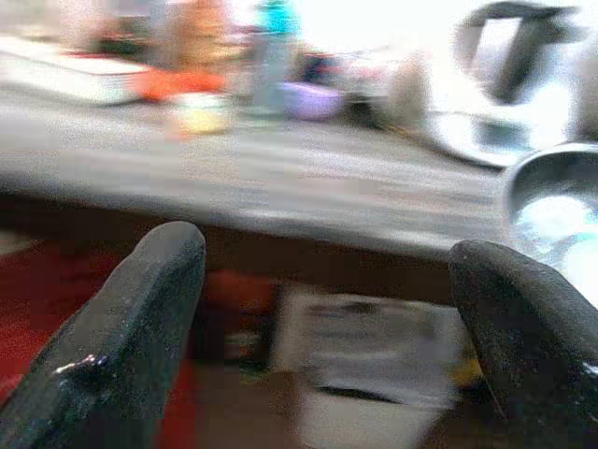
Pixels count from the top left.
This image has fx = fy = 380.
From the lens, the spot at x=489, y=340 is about 8.3 cm away.
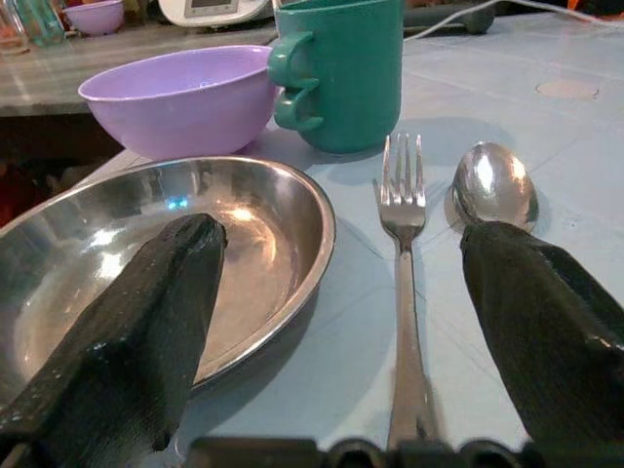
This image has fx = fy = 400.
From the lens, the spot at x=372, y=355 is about 14.1 cm away.
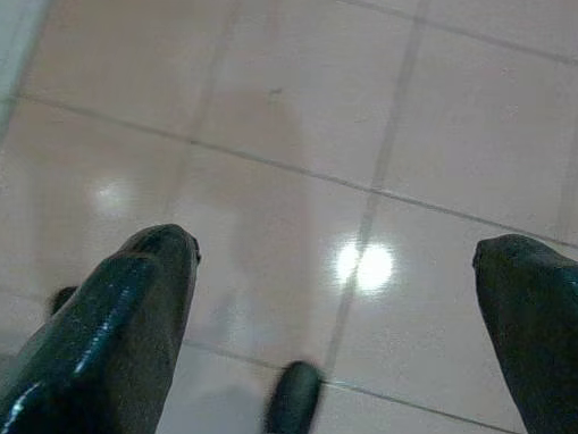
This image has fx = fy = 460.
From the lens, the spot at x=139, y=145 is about 67.9 cm away.
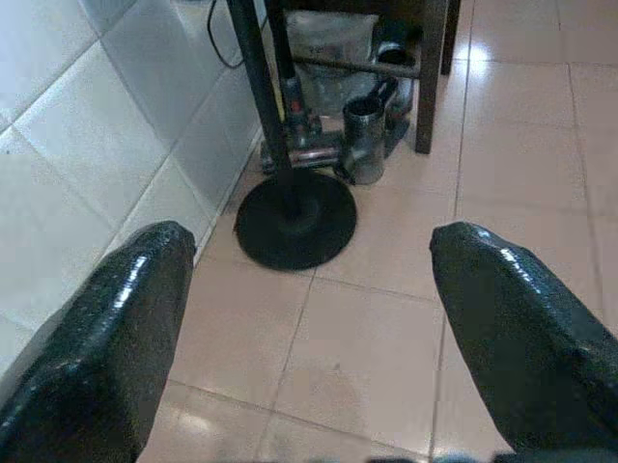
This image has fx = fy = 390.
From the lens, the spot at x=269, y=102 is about 68.3 cm away.
